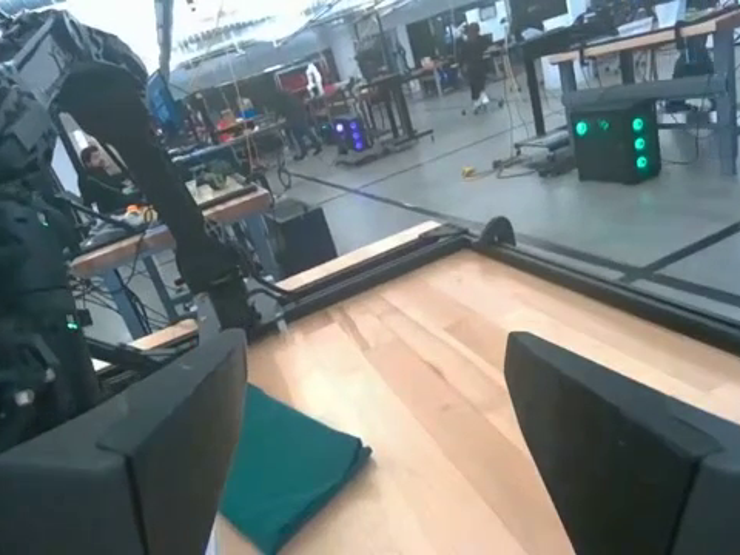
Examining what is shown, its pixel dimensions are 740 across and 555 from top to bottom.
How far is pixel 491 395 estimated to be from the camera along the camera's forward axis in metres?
0.45

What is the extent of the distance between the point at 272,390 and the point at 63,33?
39.7 cm

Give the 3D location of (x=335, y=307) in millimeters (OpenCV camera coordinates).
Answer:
(-52, 43, 724)

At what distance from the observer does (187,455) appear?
0.226 ft

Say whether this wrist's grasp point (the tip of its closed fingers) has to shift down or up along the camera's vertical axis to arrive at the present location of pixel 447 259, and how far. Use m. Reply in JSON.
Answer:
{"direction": "up", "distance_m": 0.045}

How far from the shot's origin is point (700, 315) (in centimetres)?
44.5

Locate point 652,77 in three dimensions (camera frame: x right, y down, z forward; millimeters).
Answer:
(1754, -1242, 3181)

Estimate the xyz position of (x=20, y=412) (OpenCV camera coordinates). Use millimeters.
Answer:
(-172, 67, 232)

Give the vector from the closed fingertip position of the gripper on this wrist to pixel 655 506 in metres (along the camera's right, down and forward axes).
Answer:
(0.035, 0.013, -0.041)

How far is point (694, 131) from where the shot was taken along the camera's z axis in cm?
329.4

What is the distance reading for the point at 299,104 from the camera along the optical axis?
4873mm

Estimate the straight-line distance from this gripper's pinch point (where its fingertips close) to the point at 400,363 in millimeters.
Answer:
436

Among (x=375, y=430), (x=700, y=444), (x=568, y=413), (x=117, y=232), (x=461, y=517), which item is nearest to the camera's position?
(x=700, y=444)

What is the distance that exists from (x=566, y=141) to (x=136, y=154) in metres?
3.74

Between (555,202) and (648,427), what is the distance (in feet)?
11.07

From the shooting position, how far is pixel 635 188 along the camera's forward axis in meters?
3.03

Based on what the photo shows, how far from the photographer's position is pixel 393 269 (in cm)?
75.8

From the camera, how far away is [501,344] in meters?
0.51

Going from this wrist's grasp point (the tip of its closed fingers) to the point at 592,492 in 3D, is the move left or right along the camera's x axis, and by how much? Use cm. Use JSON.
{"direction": "right", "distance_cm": 3.2}

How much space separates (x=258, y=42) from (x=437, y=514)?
5029 millimetres

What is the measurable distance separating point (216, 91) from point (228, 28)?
0.58 m

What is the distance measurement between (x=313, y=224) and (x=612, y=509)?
2.65 metres

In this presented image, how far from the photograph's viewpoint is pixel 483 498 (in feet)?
1.14

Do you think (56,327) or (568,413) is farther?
(56,327)

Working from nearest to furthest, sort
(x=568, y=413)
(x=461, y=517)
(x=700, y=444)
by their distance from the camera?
(x=700, y=444) → (x=568, y=413) → (x=461, y=517)

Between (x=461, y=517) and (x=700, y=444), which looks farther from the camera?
(x=461, y=517)
